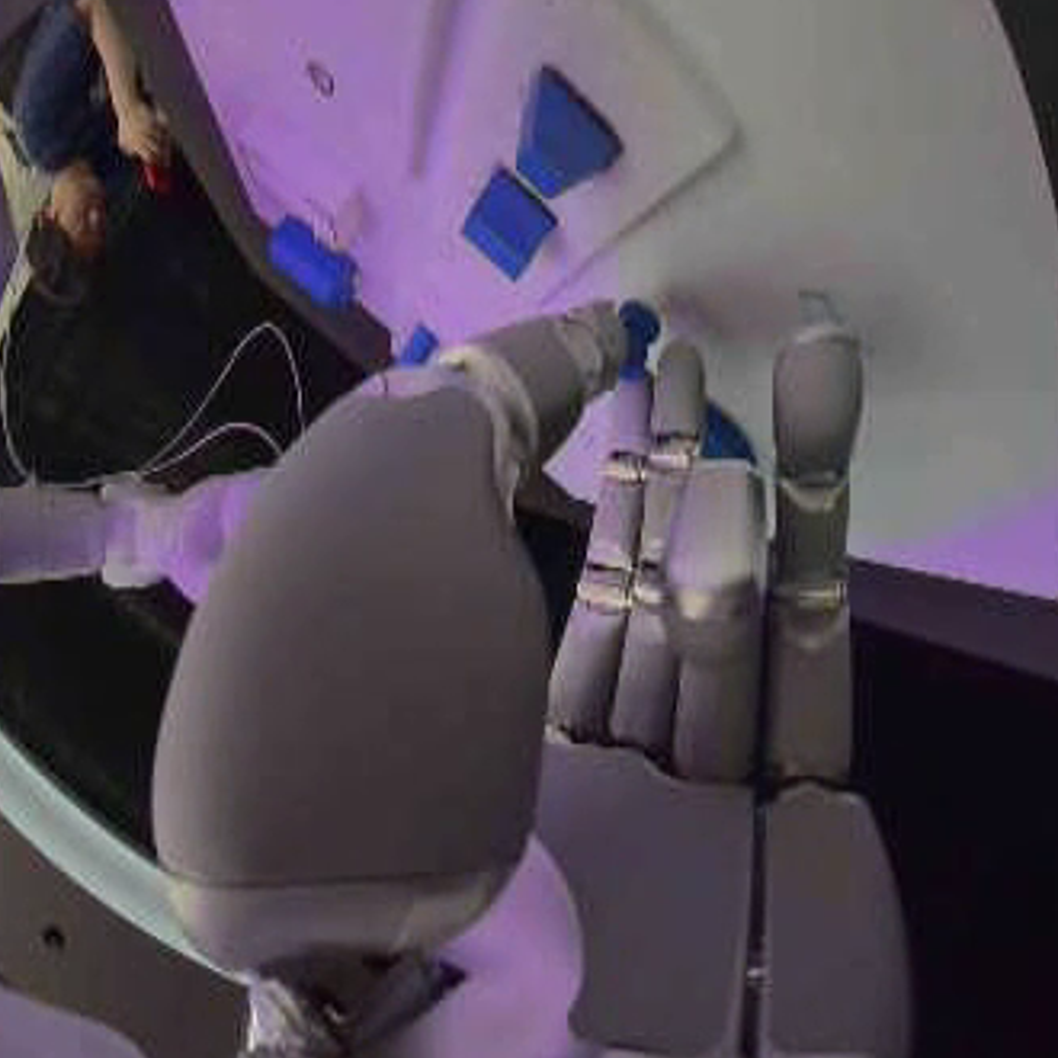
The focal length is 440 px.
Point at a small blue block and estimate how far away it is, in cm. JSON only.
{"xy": [508, 222], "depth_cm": 11.4}
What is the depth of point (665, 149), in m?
0.080
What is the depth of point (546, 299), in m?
0.169
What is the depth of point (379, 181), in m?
0.167
